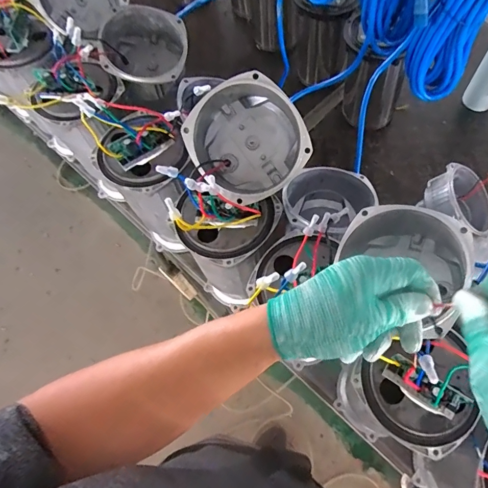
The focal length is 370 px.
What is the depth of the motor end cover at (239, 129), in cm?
45.6
